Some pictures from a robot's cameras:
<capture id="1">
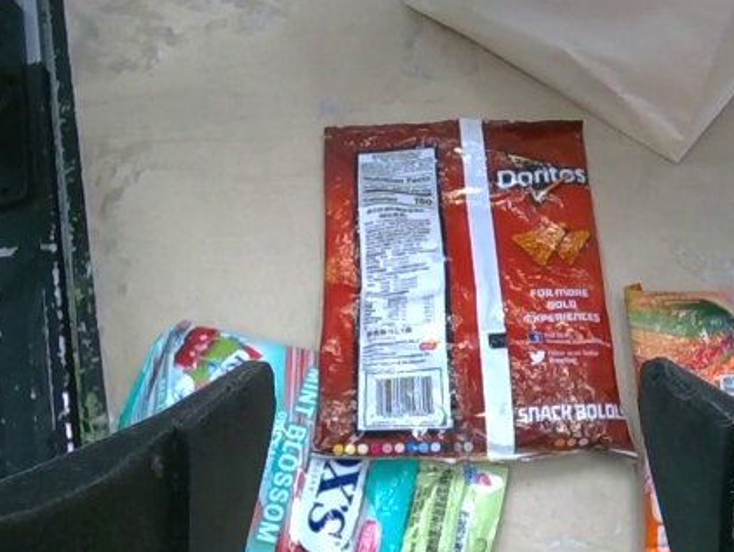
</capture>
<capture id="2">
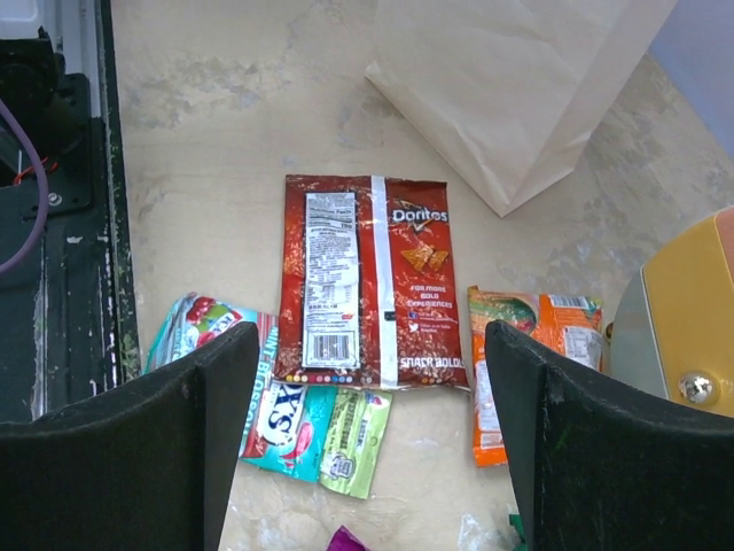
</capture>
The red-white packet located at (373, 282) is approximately 6.7 inches in width.
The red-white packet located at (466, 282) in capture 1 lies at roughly 16.2 inches from the camera.
